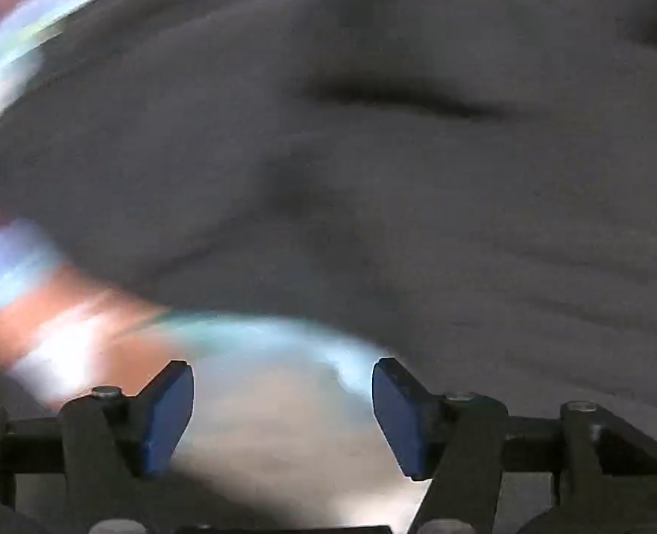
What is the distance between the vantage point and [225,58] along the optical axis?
1.208ft

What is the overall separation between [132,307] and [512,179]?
0.203m

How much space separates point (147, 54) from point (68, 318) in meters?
0.234

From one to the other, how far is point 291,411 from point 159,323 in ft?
0.296

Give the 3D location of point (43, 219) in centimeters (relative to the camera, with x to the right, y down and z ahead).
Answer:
(-19.7, -3.2, 35.4)

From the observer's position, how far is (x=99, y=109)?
400mm

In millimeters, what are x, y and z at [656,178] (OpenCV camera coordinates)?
(151, -38, 223)

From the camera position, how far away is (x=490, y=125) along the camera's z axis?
26.8cm

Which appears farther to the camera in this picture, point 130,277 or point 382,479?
point 130,277

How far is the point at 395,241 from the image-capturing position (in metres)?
0.255

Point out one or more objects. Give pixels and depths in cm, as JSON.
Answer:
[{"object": "sweater", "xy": [477, 147], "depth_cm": 26.5}]

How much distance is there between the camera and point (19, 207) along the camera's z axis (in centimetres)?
37.4

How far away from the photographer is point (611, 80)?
255 mm

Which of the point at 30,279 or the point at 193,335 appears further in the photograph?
the point at 30,279

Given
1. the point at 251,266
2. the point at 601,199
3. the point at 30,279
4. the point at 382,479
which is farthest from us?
the point at 30,279

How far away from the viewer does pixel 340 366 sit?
230mm

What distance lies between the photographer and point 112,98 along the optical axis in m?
0.401

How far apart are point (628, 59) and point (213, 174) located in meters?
0.245
